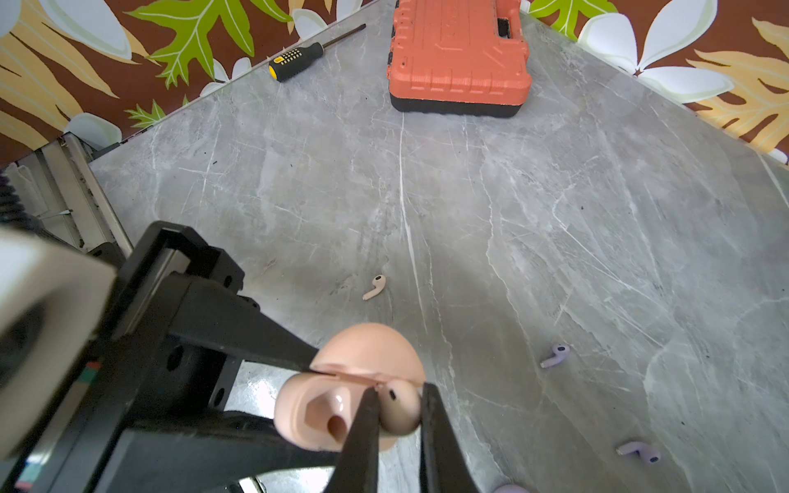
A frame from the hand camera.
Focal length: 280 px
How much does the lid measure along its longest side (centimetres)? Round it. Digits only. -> 4
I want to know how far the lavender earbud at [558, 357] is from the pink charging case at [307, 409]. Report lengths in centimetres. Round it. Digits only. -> 28
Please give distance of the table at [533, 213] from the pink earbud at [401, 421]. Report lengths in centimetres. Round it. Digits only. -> 33
